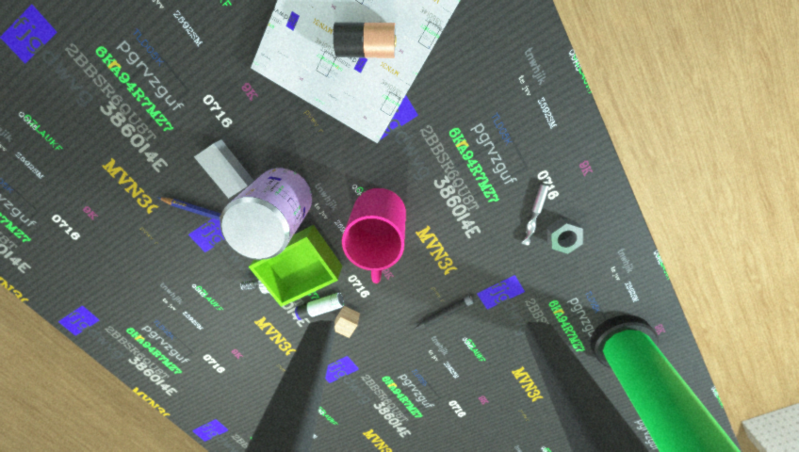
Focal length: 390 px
Question: Which direction along the image's vertical axis must the gripper shift to point at the book?
Answer: up

Question: How far is it, along the gripper's heading, from the fingertips to the can (millimeters)? Leave out the unit.
Answer: 278

Question: Which is closer to the end-of-arm tool, the mug or the battery seen at <365, 40>?
Answer: battery

Question: Horizontal alignment with the drill bit requires moving which way, left or right?
Answer: right

